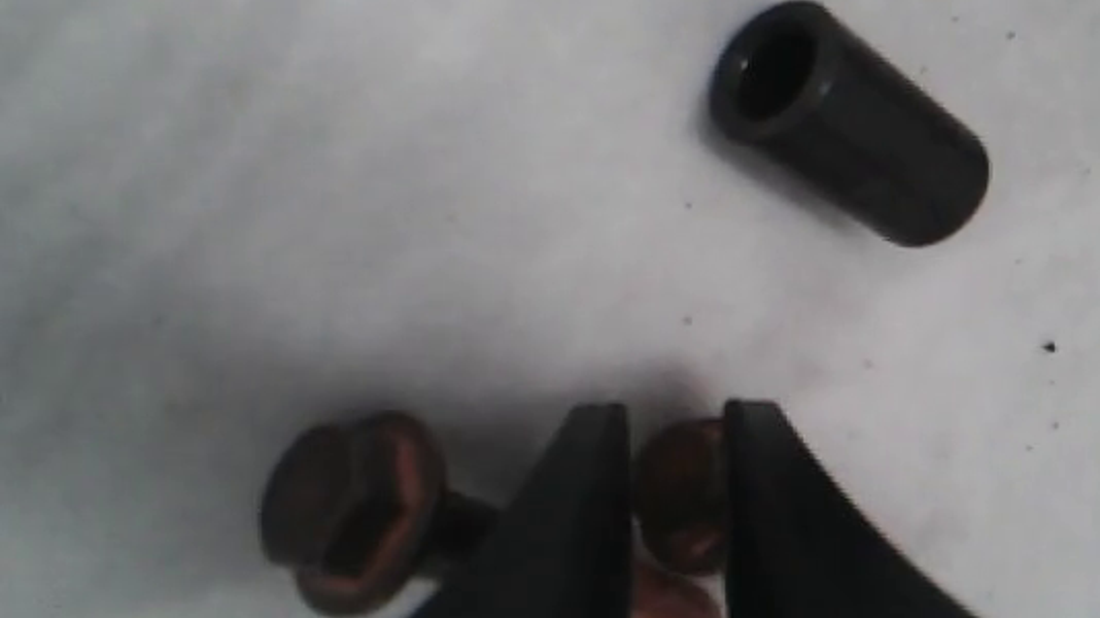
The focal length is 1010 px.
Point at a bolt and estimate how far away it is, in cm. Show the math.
Location: (680, 503)
Endpoints: (681, 421), (681, 573)
Size in pixels = 573 - 421 = 152 px
True size: about 1.8 cm
Distance = focal length * true size / size in pixels = 1010 * 1.8 / 152 = 12.0 cm
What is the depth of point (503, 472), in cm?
12.4
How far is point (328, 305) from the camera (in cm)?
10.4
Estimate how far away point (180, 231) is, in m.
0.094
